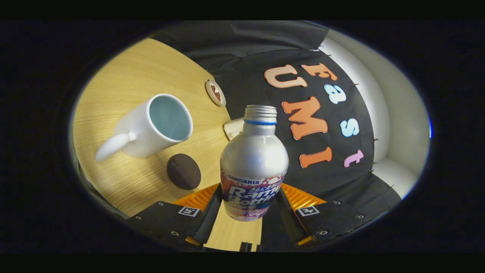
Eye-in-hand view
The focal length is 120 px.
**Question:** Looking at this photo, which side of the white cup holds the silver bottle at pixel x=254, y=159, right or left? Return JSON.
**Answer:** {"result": "right"}

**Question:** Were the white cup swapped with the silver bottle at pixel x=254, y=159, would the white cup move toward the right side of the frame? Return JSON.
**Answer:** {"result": "yes"}

